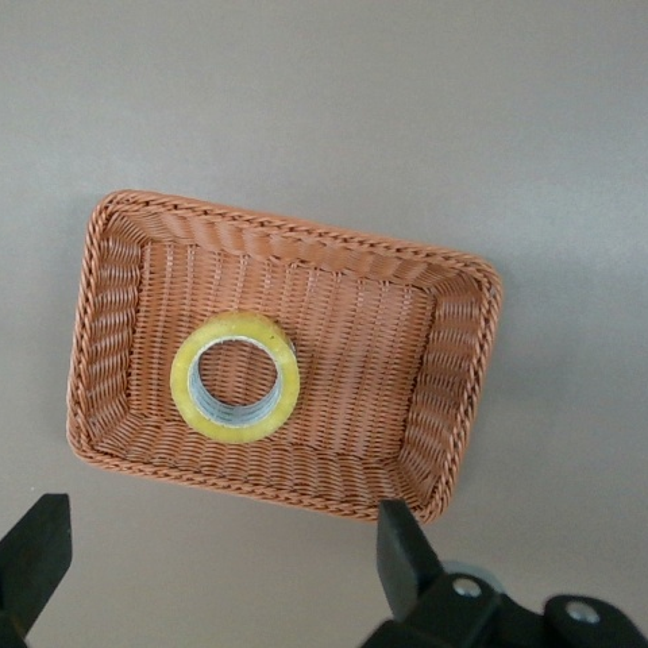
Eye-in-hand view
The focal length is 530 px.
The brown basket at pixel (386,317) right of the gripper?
yep
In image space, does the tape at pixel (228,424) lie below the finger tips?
Nope.
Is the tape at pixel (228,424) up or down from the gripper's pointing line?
In gripper coordinates, pointing straight at the tape at pixel (228,424) requires the gripper to move down.
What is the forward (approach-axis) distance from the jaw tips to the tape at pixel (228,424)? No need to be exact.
Approximately 30 cm.
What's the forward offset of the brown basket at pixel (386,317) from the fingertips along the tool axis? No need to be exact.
The brown basket at pixel (386,317) is 33 cm ahead.
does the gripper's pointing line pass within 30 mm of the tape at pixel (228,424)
nope
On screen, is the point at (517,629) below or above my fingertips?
In the image, the point at (517,629) is below the fingertips.
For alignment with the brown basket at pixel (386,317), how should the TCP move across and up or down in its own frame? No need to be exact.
To center the brown basket at pixel (386,317) on the tool axis, the gripper moves 13 cm right and 4 cm up.
